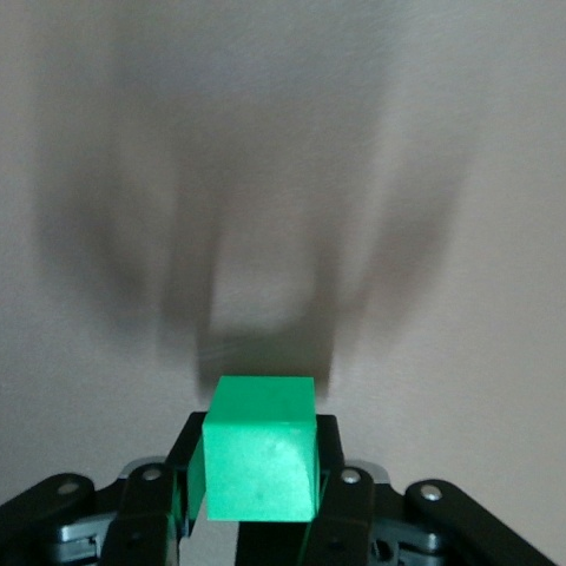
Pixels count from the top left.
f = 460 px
The physical length of the green cube comes to roughly 2 in.
Along the camera's viewing axis, the green cube is 5 in out.
